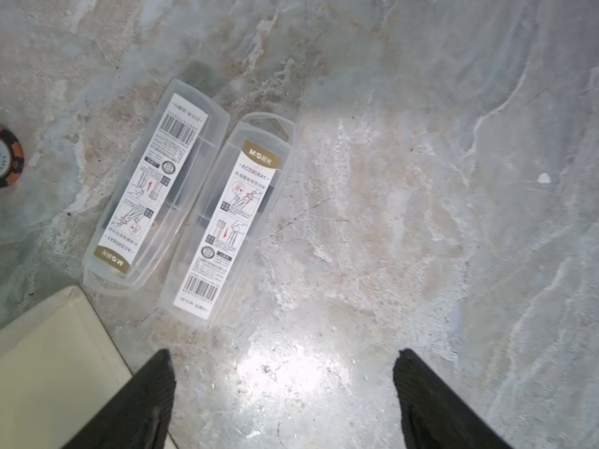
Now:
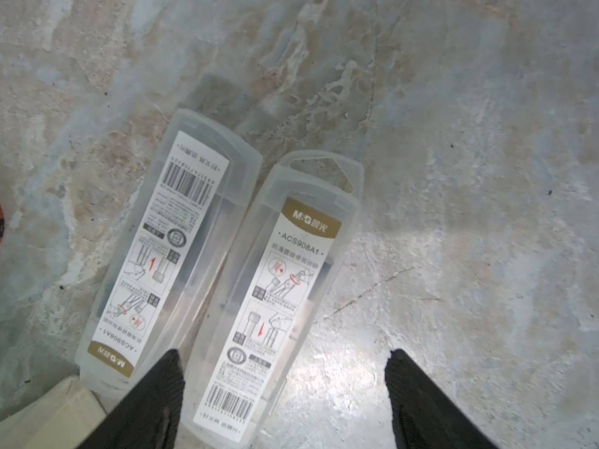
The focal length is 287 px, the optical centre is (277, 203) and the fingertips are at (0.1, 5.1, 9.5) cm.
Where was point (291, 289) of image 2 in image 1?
[247, 203]
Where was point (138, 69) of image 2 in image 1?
[143, 52]
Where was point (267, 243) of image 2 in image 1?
[231, 171]
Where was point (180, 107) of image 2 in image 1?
[174, 79]
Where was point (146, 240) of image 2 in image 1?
[146, 169]
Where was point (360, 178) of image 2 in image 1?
[293, 131]
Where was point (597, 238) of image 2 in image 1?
[439, 179]
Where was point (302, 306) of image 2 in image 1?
[254, 215]
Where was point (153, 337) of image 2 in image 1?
[146, 242]
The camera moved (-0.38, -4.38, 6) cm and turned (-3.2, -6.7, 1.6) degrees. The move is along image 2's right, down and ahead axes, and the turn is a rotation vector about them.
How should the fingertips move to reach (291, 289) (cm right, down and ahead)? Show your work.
In image 1: (247, 203)
Lens distortion: small
With the camera's turn undone = (247, 203) rotated by (3.2, 6.7, -1.6) degrees = (280, 187)
Disparity in y = 187 - 289 = -102 px
Pixels from centre = 187 - 203 = -16 px
Depth = (focal length * move down - pixels from centre * move ahead) / disparity = (287 * (-4.38) - (-16) * 6) / (-102) = (-1257.06 - (-96)) / (-102) = -1161.06 / (-102) = 11.4 cm
Right of the camera ≈ 0.6 cm
Down from the camera ≈ 3.2 cm
From the fingertips = (right, down, depth) - fingertips = (0.6, 3.2, 11.4) - (0.1, 5.1, 9.5) = (0.5, -1.9, 1.9) cm
Is that point where the fingertips would close? no
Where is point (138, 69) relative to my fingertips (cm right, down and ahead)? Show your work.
In image 1: (143, 52)
Lens distortion: small
With the camera's turn undone = (143, 52) rotated by (3.2, 6.7, -1.6) degrees = (174, 42)
Disparity in x = 174 - 138 = 36 px
Pixels from centre = 174 - 277 = -103 px
Depth = (focal length * move right - pixels from centre * move ahead) / disparity = (287 * (-0.38) - (-103) * 6) / 36 = (-109.06 - (-618)) / 36 = 508.94 / 36 = 14.1 cm
Right of the camera ≈ -6.9 cm
Down from the camera ≈ -6.2 cm
From the fingertips = (right, down, depth) - fingertips = (-6.9, -6.2, 14.1) - (0.1, 5.1, 9.5) = (-7.0, -11.3, 4.6) cm
Is that point where the fingertips would close? no
